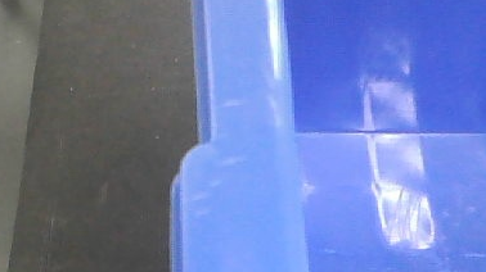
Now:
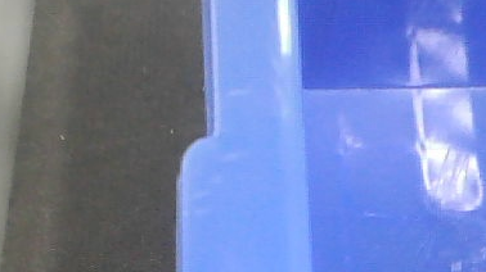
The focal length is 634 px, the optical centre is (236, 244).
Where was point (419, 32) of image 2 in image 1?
[371, 82]
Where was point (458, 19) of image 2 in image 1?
[406, 71]
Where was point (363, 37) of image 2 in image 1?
[316, 84]
